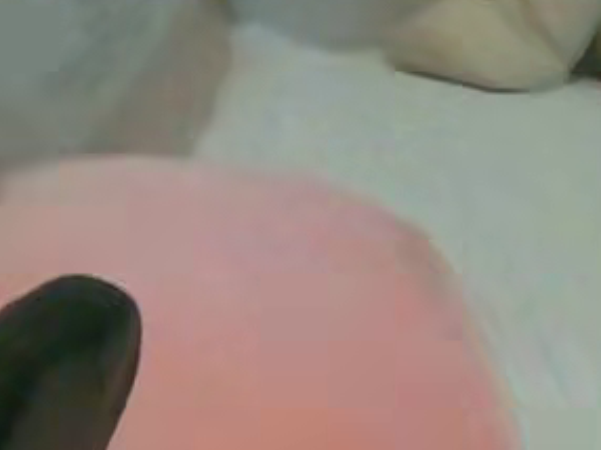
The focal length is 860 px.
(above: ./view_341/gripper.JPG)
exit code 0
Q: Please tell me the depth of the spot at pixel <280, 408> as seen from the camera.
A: About 257 mm
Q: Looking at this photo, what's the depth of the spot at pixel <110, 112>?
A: About 630 mm
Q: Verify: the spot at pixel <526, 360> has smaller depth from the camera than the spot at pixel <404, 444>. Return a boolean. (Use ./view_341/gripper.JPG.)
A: False
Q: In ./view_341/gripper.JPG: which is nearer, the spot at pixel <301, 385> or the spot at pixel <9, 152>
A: The spot at pixel <301, 385>
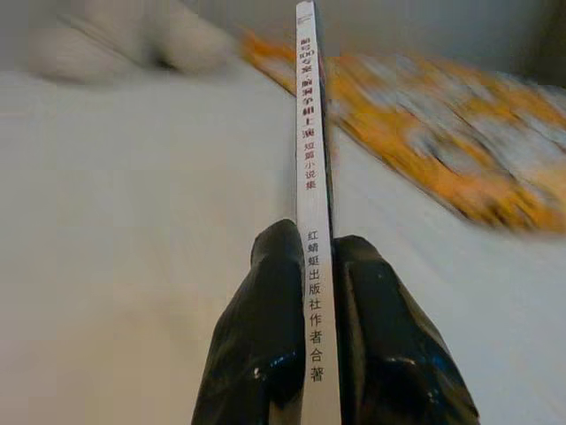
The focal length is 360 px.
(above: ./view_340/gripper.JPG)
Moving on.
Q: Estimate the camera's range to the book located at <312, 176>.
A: About 105 mm
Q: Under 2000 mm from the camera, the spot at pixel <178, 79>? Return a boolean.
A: True
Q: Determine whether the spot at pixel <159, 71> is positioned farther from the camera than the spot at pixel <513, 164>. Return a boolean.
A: True
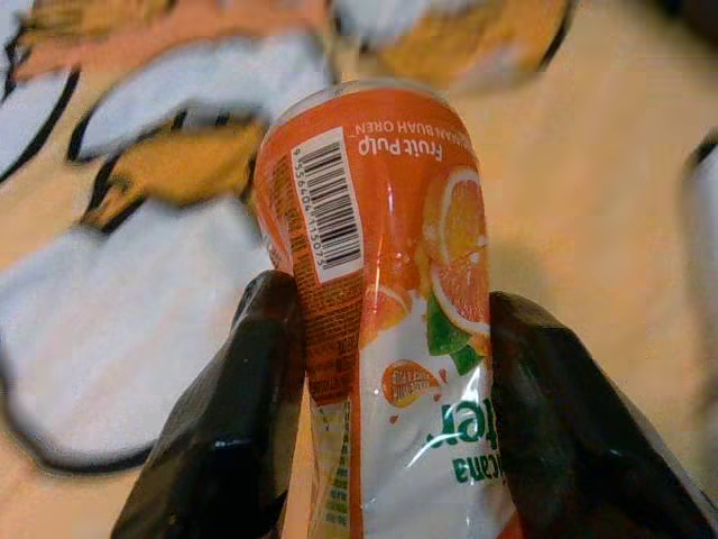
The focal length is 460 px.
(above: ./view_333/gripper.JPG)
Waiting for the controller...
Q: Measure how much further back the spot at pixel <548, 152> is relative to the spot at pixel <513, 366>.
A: About 109 mm
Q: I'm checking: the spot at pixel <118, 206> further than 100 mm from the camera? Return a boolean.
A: True
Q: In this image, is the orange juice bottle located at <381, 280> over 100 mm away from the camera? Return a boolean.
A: False
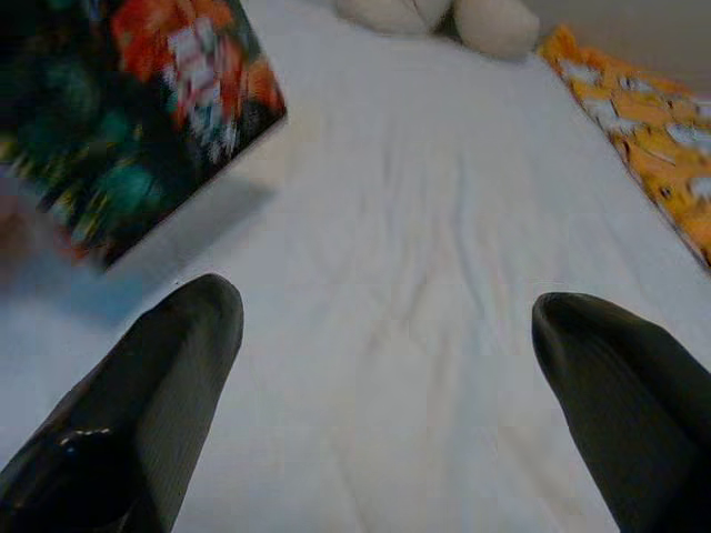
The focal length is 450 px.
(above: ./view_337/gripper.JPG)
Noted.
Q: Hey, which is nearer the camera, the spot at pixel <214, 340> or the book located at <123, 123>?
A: The spot at pixel <214, 340>
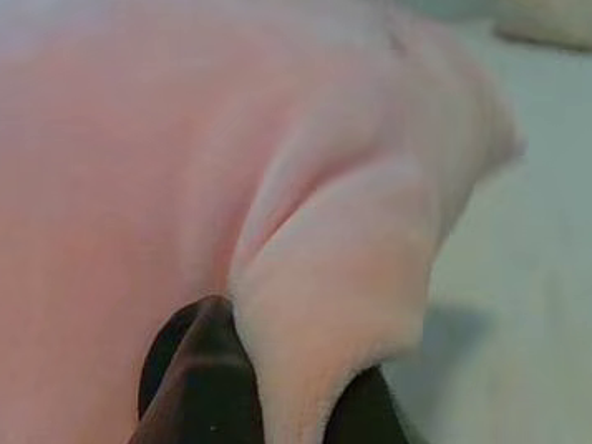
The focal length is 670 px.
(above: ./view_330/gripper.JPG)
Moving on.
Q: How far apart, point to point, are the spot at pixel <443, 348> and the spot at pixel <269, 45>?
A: About 313 mm
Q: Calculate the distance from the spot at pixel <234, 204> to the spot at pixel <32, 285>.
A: About 36 mm
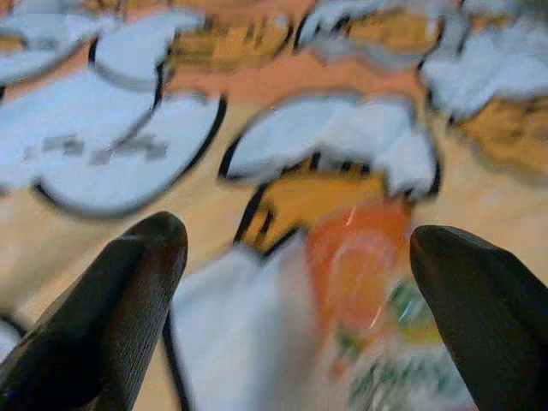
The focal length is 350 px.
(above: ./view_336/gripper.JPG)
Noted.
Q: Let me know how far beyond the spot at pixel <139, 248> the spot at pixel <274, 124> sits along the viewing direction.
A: About 162 mm
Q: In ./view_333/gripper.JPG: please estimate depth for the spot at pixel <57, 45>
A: About 288 mm
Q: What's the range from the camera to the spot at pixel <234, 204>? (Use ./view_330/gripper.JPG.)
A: About 114 mm
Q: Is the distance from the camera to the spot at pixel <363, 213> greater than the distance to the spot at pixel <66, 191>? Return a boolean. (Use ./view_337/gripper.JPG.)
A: True
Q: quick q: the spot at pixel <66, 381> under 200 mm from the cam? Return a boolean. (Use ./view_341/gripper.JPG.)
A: True
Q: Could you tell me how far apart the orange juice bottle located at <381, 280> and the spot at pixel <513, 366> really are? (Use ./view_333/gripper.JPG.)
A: About 27 mm
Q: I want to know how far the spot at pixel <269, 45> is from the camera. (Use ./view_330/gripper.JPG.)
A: About 139 mm
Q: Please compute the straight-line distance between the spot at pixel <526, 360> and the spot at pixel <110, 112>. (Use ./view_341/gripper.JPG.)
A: About 341 mm
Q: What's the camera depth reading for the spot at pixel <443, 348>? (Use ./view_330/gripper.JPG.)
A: About 416 mm
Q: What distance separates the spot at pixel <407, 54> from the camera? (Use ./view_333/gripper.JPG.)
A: About 241 mm
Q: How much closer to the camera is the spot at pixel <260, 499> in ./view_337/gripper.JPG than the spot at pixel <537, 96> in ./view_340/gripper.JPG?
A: 767 mm
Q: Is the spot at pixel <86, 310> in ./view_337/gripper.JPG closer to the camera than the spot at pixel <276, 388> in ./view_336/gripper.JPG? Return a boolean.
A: False
